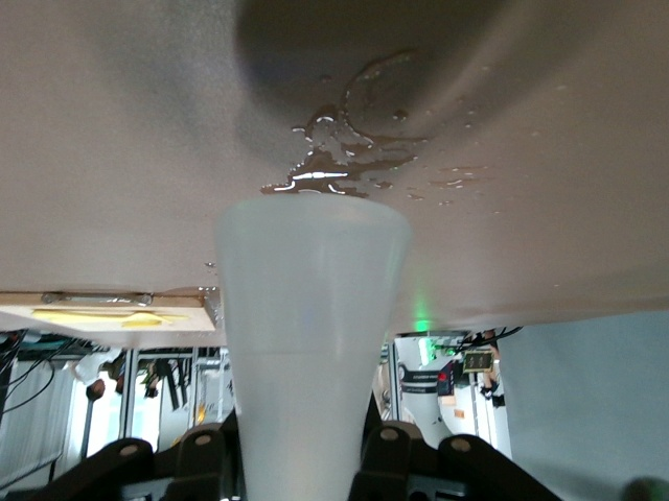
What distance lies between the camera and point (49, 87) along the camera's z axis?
13.1 centimetres

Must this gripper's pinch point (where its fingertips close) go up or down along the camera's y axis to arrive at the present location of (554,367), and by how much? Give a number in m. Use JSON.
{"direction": "down", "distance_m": 0.457}

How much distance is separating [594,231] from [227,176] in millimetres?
269

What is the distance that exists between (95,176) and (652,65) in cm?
22.9

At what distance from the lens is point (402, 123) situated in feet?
0.516

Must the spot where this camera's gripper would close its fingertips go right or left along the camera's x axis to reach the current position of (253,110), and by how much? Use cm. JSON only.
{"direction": "left", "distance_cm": 1.9}

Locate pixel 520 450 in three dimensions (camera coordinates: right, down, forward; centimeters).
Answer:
(90.1, 97.7, 197.2)

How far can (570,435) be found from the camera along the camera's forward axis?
168.7 cm

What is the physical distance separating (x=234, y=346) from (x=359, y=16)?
0.334 ft

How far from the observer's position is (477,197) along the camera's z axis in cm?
23.4

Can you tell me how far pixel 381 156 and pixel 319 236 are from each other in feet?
0.265

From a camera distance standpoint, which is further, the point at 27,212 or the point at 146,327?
the point at 146,327

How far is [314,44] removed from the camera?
0.383ft

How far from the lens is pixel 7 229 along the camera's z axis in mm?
262

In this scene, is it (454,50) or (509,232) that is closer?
(454,50)

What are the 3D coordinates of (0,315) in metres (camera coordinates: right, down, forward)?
(-0.488, 0.092, 0.582)

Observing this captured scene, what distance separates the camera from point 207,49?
0.386 ft

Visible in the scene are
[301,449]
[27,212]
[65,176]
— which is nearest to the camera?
[301,449]

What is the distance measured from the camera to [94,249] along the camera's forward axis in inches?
12.47

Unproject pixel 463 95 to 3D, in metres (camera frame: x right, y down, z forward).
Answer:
(0.045, -0.055, 0.142)

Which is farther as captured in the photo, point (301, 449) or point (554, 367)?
point (554, 367)

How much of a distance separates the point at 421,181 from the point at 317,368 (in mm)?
127

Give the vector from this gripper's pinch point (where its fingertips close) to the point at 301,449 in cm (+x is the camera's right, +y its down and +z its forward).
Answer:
(0.1, -0.5, -5.1)

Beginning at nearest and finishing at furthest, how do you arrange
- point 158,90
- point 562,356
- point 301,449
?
point 301,449, point 158,90, point 562,356

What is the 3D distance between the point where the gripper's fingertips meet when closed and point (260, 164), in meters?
0.106

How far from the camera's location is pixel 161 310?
0.525 m

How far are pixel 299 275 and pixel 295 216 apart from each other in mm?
17
